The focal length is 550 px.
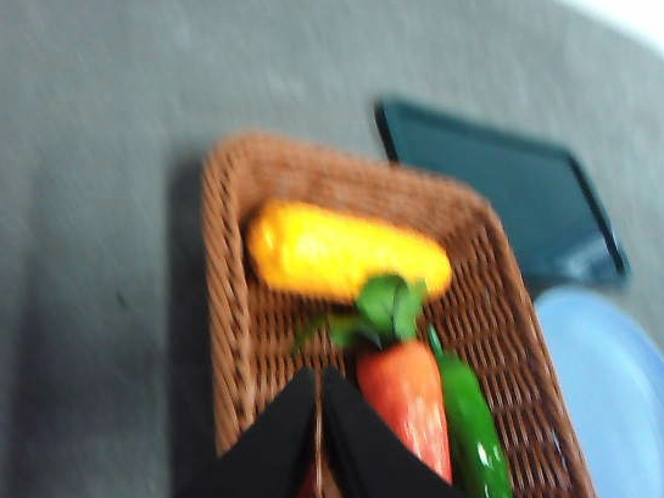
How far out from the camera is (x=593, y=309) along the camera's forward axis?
0.45 metres

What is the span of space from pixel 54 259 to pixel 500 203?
355 millimetres

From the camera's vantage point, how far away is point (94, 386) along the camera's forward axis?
240mm

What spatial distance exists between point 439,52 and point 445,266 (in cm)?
31.3

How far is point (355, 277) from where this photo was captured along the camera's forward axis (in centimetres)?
28.1

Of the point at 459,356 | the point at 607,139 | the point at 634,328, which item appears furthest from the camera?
the point at 607,139

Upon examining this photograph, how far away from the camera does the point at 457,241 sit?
359mm

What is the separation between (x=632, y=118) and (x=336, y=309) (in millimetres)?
651

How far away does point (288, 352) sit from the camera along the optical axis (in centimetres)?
28.6

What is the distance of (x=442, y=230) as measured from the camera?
360mm

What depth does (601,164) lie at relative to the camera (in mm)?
637

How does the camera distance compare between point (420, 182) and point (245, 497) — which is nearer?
point (245, 497)

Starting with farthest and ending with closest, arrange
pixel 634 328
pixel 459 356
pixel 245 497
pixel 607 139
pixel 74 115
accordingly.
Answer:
1. pixel 607 139
2. pixel 634 328
3. pixel 459 356
4. pixel 74 115
5. pixel 245 497

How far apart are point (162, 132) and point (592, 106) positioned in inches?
23.13

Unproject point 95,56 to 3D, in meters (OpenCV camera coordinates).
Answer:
(-0.140, -0.114, 0.327)

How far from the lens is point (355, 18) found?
1.655 feet

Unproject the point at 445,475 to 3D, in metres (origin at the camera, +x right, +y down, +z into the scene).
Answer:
(0.054, 0.108, 0.267)

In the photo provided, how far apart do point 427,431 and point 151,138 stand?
21.9 centimetres

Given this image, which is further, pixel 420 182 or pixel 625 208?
pixel 625 208

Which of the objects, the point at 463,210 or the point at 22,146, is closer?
the point at 22,146

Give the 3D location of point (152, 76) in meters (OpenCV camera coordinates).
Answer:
(-0.111, -0.107, 0.343)

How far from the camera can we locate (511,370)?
1.038ft

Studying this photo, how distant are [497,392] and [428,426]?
6.8cm
